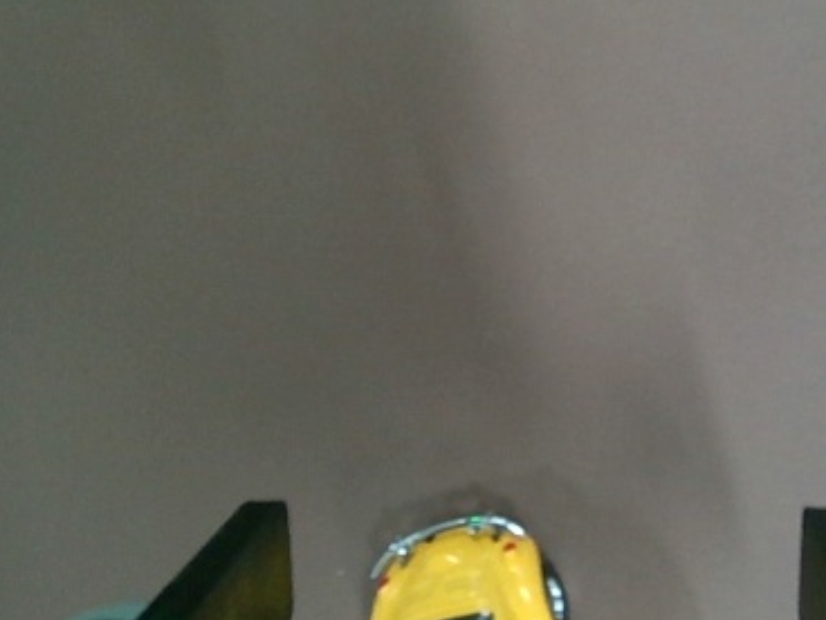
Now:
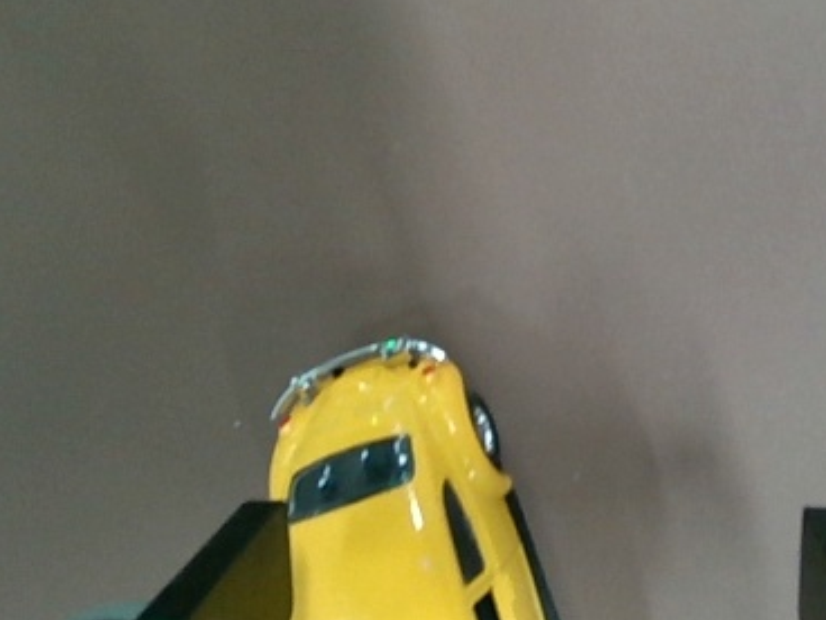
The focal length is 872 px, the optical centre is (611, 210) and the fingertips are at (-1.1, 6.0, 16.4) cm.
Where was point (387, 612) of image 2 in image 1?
out of view
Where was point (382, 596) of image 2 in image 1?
out of view
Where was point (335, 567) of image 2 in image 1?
out of view
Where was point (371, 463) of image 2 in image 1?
out of view
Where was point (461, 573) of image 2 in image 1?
out of view
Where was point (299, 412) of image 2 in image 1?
[396, 574]
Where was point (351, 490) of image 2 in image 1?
out of view
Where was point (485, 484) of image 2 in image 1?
out of view
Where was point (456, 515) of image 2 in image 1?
out of view
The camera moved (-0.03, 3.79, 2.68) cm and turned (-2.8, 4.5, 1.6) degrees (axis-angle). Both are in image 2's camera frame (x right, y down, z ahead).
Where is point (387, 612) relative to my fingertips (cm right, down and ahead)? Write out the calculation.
Match in image 1: out of view, so can't triangulate
Depth by eye ≈ 15.8 cm
Right of the camera = (x - centre x) × depth / focal length = (387 - 611) × 15.8 / 872 = -4.1 cm
Down from the camera = (y - centre y) × depth / focal length = (612 - 210) × 15.8 / 872 = 7.3 cm
Offset = (right, down, depth) - fingertips = (-4.1, 7.3, 15.8) - (-1.1, 6.0, 16.4) = (-3.0, 1.3, -0.6) cm
Would the fingertips close on that exact spot? maybe
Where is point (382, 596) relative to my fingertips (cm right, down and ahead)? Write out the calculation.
Match in image 1: out of view, so can't triangulate
Depth by eye ≈ 15.8 cm
Right of the camera = (x - centre x) × depth / focal length = (382 - 611) × 15.8 / 872 = -4.1 cm
Down from the camera = (y - centre y) × depth / focal length = (596 - 210) × 15.8 / 872 = 7.0 cm
Offset = (right, down, depth) - fingertips = (-4.1, 7.0, 15.8) - (-1.1, 6.0, 16.4) = (-3.0, 1.0, -0.6) cm
Would the fingertips close on that exact spot? maybe
